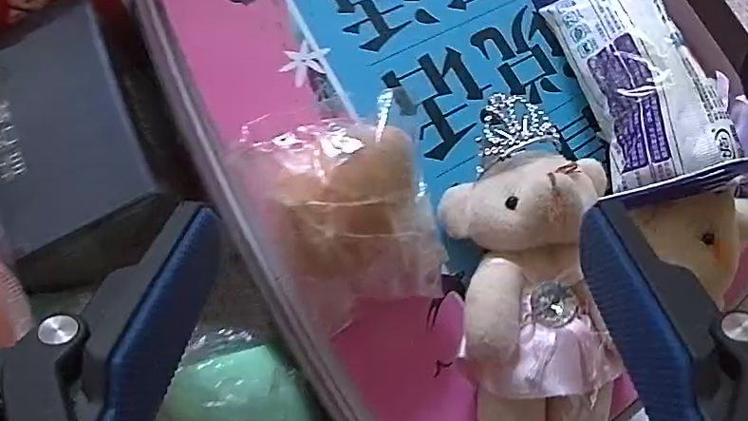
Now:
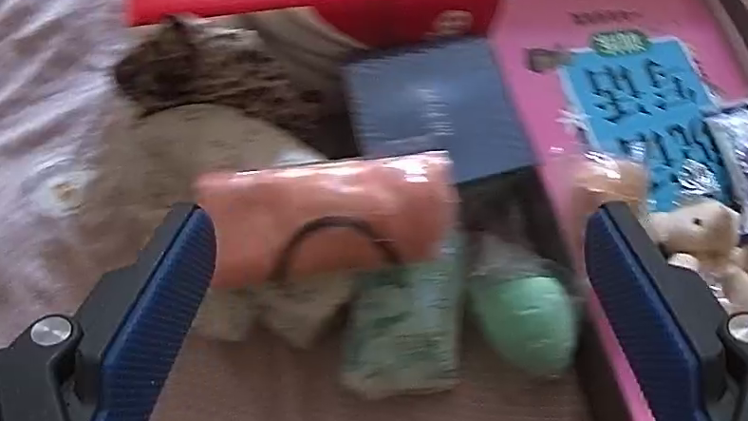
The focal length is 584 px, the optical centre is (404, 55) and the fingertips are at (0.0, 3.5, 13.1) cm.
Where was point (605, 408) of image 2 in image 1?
out of view
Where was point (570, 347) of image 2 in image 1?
out of view
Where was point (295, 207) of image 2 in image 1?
out of view
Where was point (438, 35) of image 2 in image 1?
[28, 11]
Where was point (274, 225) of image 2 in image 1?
out of view
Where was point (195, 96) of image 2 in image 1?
out of view
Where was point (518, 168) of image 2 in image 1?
[133, 202]
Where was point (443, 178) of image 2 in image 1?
out of view
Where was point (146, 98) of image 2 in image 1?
out of view
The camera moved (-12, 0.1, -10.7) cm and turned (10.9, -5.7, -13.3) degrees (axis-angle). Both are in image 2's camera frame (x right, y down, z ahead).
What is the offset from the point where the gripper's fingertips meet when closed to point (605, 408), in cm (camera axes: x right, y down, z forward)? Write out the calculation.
Match in image 1: out of view, so can't triangulate
Depth ≈ 22.8 cm
Right of the camera ≈ 9.5 cm
Down from the camera ≈ 16.7 cm
Offset = (right, down, depth) − fingertips = (9.5, 16.7, 22.8) − (0.0, 3.5, 13.1) = (9.5, 13.2, 9.7) cm
Between the fingers? no
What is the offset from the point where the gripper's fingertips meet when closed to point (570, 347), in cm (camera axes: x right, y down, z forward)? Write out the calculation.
Match in image 1: out of view, so can't triangulate
Depth ≈ 22.5 cm
Right of the camera ≈ 7.3 cm
Down from the camera ≈ 12.7 cm
Offset = (right, down, depth) − fingertips = (7.3, 12.7, 22.5) − (0.0, 3.5, 13.1) = (7.3, 9.2, 9.4) cm
Between the fingers? no
